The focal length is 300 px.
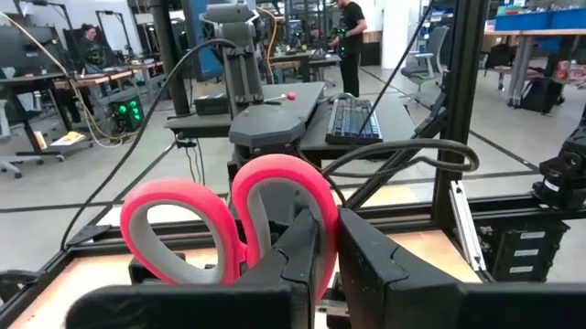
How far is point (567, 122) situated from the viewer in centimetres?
328.5

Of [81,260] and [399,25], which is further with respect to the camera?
[399,25]

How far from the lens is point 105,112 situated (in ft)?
13.499

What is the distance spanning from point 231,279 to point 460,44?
18.53 inches

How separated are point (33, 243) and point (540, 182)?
9.158 feet

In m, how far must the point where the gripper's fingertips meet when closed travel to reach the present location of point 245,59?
0.298

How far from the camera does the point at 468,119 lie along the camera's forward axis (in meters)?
0.479

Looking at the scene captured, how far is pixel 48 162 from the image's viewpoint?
11.409 feet

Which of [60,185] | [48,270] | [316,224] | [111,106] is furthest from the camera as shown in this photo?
[111,106]

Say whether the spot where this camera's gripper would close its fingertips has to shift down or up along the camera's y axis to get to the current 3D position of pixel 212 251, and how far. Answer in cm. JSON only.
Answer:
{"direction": "down", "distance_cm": 14.0}

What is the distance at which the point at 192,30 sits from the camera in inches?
30.34

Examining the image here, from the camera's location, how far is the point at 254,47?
36.5 cm

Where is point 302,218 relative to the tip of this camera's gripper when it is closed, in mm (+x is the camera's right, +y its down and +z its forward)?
(-8, -2, -13)

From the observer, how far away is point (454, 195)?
0.518 metres

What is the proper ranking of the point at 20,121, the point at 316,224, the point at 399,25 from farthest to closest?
the point at 399,25
the point at 20,121
the point at 316,224

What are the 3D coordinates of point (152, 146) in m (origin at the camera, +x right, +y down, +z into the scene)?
(-1.782, -0.260, 3.680)

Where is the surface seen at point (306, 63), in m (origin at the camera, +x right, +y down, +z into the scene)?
(0.107, -1.032, 2.934)

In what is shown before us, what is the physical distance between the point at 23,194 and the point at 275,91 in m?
2.974

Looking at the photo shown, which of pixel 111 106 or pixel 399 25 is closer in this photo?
pixel 111 106

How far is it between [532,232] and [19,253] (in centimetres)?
272.8

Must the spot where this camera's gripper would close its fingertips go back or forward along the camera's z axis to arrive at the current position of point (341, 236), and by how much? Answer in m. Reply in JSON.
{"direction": "back", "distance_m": 0.019}

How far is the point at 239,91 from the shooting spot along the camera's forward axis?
0.355m

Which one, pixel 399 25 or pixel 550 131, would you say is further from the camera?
pixel 399 25

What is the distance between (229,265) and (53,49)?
4822 millimetres

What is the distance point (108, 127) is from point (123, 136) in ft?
0.812

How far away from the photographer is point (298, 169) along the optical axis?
10.1 centimetres

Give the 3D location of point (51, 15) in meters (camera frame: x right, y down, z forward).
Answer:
(-3.510, -2.200, 4.230)
